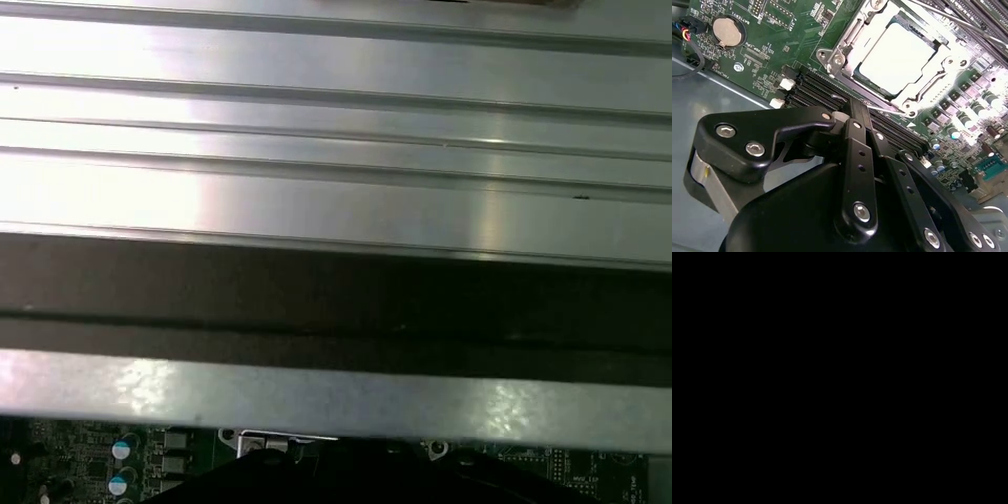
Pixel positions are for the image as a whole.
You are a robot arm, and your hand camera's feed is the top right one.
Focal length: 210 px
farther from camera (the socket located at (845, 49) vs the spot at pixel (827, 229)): the socket located at (845, 49)
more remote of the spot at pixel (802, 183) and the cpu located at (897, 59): the cpu located at (897, 59)
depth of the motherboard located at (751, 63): 0.167 m
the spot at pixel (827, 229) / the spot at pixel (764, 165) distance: 0.029 m
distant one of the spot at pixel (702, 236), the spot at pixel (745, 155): the spot at pixel (702, 236)
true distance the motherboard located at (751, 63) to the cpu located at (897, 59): 0.114 m
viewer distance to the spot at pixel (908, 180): 0.088 m
